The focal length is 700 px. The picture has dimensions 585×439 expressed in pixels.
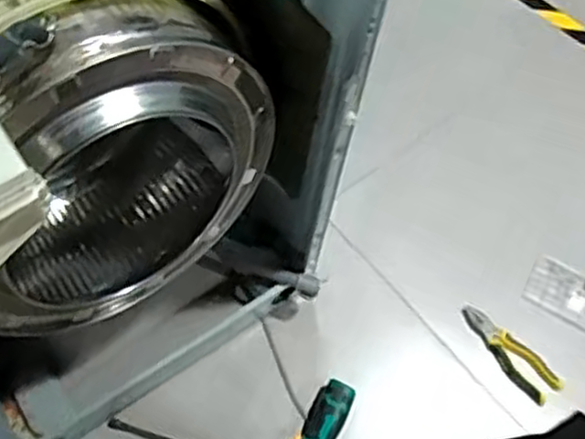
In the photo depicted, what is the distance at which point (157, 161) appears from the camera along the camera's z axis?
3.748 feet

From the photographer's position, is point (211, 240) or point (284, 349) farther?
point (284, 349)

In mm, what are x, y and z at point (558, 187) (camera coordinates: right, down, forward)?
(529, -72, 1534)

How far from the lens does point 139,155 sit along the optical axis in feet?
3.70

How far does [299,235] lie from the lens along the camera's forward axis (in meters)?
1.27

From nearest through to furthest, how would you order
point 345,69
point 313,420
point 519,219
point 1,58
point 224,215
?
point 1,58 → point 345,69 → point 224,215 → point 313,420 → point 519,219

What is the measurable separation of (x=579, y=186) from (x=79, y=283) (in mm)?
1024

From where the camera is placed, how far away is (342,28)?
784 millimetres

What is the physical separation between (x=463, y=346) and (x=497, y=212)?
295mm

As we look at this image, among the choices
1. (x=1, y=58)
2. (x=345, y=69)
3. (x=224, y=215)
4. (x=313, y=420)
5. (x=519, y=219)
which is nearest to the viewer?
(x=1, y=58)

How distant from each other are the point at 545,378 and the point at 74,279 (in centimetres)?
82.5

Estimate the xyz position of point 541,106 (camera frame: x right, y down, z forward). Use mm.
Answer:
(534, -251, 1619)

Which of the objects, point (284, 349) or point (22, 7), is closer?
point (22, 7)

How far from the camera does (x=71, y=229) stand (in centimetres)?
111.7

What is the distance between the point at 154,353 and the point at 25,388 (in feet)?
0.76

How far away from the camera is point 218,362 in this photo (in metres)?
1.29

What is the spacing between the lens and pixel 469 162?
61.48 inches

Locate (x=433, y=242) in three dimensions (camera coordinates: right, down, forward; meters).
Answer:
(0.268, 0.041, 1.448)

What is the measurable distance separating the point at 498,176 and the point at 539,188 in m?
0.08

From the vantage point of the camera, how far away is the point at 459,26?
168.5 centimetres

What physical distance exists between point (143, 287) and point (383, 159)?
2.188ft

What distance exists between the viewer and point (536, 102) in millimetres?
1614

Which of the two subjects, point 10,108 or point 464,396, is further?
point 464,396
